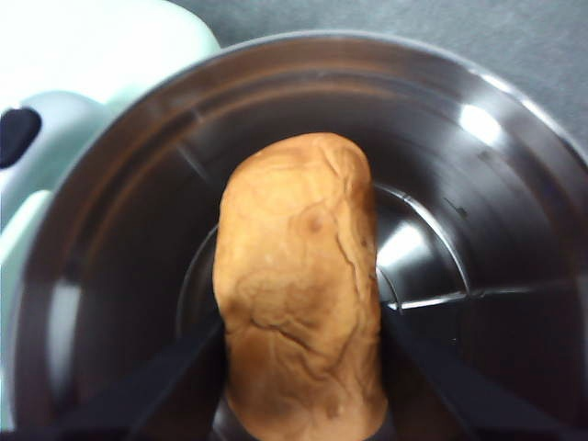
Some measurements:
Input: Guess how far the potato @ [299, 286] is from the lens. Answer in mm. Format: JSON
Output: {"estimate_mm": 106}
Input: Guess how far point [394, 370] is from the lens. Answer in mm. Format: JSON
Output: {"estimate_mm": 100}
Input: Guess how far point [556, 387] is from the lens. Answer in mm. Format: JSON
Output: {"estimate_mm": 111}
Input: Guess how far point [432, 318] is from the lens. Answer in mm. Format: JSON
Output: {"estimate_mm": 175}
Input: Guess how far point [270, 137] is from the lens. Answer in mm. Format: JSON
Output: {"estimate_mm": 142}
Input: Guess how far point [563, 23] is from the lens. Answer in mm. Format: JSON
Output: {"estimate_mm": 259}
